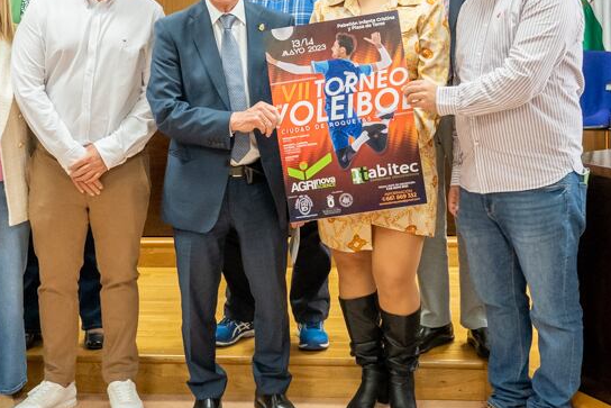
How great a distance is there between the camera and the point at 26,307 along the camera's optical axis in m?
3.32

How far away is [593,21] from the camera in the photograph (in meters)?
6.15

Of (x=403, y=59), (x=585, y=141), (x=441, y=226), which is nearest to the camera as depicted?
(x=403, y=59)

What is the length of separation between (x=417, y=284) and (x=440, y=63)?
75cm

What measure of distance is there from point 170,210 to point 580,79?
4.15ft

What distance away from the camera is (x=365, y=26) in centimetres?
247

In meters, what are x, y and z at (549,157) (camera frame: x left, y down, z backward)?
(-0.66, -0.13, -2.48)

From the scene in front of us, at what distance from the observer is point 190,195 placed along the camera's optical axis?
275 cm

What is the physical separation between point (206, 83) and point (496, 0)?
878mm

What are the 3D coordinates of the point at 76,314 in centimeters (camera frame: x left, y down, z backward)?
(75, 35, -298)

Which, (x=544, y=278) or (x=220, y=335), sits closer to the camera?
(x=544, y=278)

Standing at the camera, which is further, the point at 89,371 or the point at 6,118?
the point at 89,371

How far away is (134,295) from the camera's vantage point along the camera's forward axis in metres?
2.98

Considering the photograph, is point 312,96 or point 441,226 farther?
point 441,226

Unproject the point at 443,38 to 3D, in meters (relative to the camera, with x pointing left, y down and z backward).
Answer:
(-0.40, -0.48, -2.63)

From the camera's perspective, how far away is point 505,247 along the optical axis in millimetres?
2684

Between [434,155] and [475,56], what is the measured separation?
1.08 feet

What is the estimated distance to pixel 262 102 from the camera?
2.58 metres

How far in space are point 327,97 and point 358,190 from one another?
0.28m

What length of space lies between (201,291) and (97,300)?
71 cm

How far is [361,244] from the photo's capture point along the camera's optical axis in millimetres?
2756

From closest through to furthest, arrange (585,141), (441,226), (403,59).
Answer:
(403,59) < (441,226) < (585,141)

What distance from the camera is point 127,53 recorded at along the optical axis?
9.12 feet
